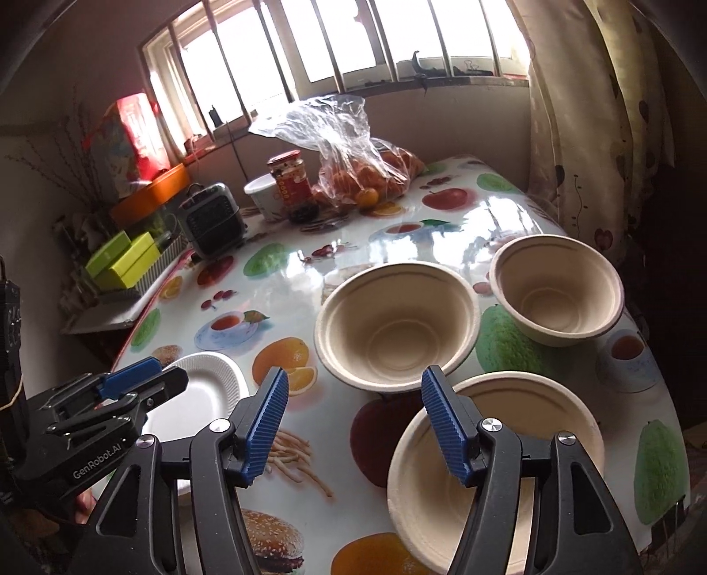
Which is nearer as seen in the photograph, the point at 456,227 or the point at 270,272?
the point at 456,227

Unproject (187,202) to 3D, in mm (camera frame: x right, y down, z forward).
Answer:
(-310, -184, 418)

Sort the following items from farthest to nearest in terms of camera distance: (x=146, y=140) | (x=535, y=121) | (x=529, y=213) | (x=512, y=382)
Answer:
1. (x=146, y=140)
2. (x=535, y=121)
3. (x=529, y=213)
4. (x=512, y=382)

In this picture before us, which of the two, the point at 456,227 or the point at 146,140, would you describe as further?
the point at 146,140

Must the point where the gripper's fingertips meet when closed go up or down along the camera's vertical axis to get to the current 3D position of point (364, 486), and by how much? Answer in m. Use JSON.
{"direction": "down", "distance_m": 0.095}

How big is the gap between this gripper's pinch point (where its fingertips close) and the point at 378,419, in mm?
92

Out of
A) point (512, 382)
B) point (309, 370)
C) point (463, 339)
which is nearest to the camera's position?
point (512, 382)

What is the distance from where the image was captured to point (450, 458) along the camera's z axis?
2.93 inches

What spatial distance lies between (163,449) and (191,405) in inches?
8.99

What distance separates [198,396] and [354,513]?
207mm

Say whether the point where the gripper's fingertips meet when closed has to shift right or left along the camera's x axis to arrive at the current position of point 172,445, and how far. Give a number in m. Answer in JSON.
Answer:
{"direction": "left", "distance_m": 0.060}

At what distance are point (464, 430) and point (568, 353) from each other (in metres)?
0.187

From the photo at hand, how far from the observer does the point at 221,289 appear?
0.403 meters

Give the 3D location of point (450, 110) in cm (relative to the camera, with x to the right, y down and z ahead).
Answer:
(24.3, -47.3, 52.5)

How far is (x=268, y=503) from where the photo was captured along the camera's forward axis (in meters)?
0.162

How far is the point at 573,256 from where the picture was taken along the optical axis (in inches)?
7.88

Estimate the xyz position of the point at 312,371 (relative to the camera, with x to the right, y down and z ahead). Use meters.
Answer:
(-0.038, 0.066, 0.248)

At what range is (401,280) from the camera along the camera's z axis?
9.78 inches

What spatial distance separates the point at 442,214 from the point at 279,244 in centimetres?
27.6

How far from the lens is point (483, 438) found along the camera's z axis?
7.0 centimetres

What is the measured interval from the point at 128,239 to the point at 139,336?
31.0 cm

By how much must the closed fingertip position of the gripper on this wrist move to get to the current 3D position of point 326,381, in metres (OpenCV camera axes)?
(-0.025, 0.036, 0.106)

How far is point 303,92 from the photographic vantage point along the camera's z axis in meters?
0.593

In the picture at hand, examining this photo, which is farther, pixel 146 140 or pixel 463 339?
pixel 146 140

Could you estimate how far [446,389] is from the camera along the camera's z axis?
95mm

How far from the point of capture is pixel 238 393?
228 millimetres

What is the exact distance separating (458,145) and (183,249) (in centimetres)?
79.0
